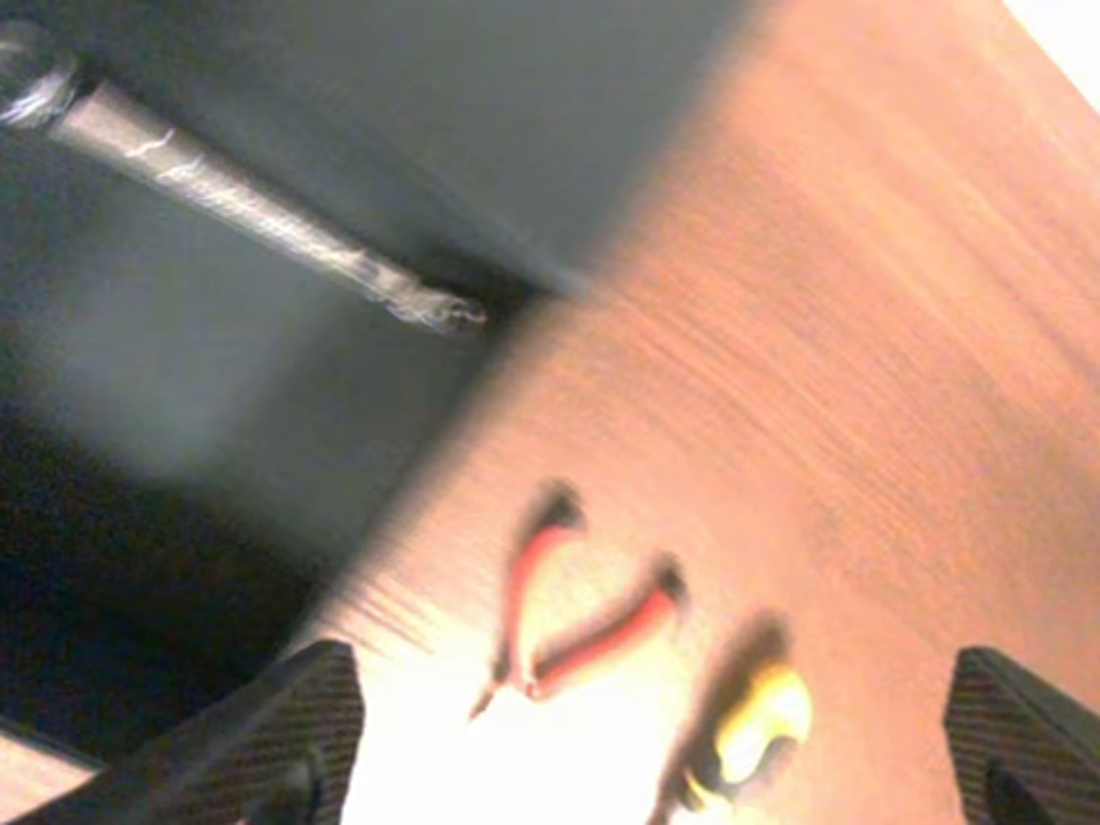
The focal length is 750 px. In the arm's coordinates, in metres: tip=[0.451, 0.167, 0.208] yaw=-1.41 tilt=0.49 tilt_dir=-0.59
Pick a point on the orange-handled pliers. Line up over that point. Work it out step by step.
Orange-handled pliers: at (601, 645)
Spot straight below the gripper: (471, 454)
Error right in the picture ≈ 0.054 m
Error up in the picture ≈ -0.086 m
Picture right, in the arm's axes = (cos(yaw), sin(yaw)) = (cos(-1.41), sin(-1.41)) = (0.160, -0.987)
Picture up, in the arm's axes = (-sin(yaw), cos(yaw)) = (0.987, 0.160)
Move = error right × picture right + error up × picture up = 0.054 × (0.160, -0.987) + (-0.086) × (0.987, 0.160) = (-0.076, -0.067) m
Goal = tip + move = (0.451, 0.167) + (-0.076, -0.067) = (0.375, 0.100) m
Length of the move = √((-0.076)² + (-0.067)²) = 0.101 m
Lined up before the move (within 0.02 m)? 0.101 ≥ 0.02, so no
